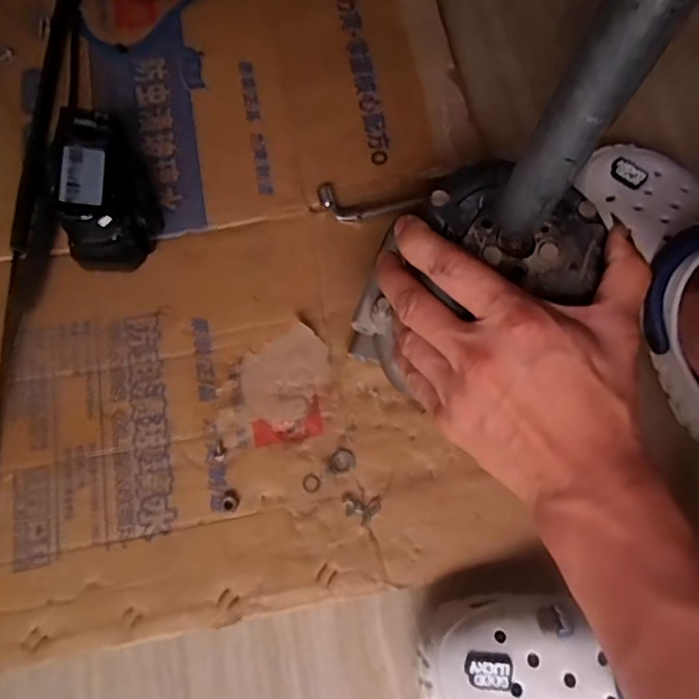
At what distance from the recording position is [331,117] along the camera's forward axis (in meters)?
0.544

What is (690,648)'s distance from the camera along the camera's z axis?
202 mm

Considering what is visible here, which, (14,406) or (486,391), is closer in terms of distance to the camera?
(486,391)

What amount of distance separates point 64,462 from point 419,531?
0.287 metres

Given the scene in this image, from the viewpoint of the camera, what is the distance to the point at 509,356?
0.828 ft

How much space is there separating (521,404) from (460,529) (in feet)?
0.713

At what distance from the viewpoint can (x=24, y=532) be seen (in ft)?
1.412

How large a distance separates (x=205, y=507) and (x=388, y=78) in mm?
436

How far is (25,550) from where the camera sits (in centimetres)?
42.7

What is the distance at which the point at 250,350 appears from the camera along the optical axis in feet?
1.567

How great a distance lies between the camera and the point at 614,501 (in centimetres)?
23.7

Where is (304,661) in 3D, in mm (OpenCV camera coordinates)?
(-34, 235, 422)

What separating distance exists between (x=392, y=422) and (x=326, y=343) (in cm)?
8.8

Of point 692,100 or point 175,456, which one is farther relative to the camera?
point 692,100

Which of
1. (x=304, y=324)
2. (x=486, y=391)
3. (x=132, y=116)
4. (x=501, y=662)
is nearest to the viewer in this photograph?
(x=486, y=391)

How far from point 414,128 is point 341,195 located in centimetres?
10.0

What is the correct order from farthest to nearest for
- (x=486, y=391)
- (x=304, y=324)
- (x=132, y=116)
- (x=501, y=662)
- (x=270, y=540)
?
(x=132, y=116), (x=304, y=324), (x=270, y=540), (x=501, y=662), (x=486, y=391)

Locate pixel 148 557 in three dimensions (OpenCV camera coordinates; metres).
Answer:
(-0.153, 0.159, 0.427)

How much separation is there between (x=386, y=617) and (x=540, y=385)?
26.6cm

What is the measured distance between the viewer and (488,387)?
0.259m

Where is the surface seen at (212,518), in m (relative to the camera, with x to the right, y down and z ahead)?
(-0.107, 0.132, 0.437)

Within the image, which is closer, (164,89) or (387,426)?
(387,426)

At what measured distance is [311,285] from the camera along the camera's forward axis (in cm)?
49.1
